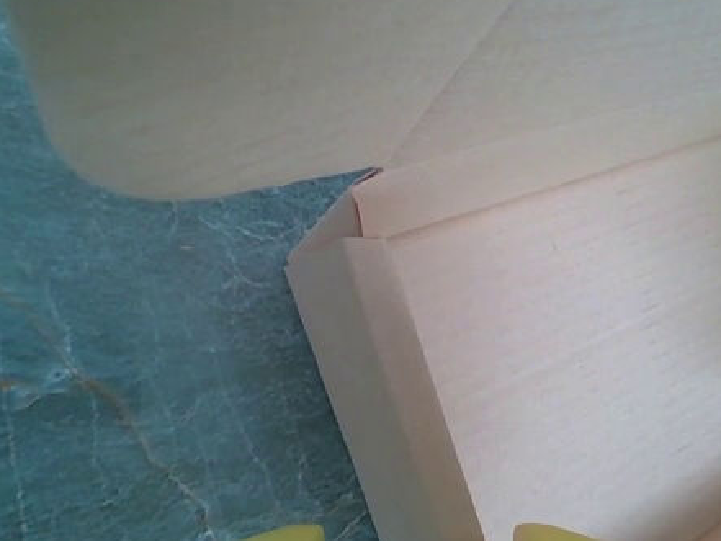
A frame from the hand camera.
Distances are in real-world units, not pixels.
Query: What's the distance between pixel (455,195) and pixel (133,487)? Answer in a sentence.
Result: The vector from pixel (455,195) to pixel (133,487) has a length of 75 millimetres.
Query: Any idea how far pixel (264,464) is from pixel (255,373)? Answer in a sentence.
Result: Measured point to point, pixel (264,464) and pixel (255,373) are 16 millimetres apart.
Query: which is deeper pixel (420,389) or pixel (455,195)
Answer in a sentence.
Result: Out of pixel (420,389) and pixel (455,195), the one further from the camera is pixel (455,195).
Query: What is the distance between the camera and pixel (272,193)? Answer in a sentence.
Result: Pixel (272,193) lies at roughly 122 millimetres from the camera.
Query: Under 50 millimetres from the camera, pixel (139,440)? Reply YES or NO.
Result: NO
